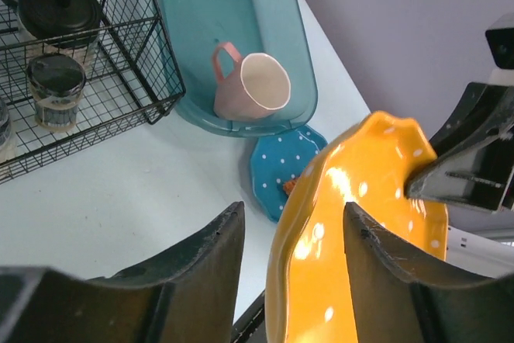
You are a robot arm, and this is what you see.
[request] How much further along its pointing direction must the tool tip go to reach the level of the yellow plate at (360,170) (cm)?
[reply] 5.3 centimetres
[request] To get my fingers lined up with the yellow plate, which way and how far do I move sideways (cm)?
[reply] 4.1 centimetres right
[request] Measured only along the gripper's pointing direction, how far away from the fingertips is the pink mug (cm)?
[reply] 32.8 centimetres
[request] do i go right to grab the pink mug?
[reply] no
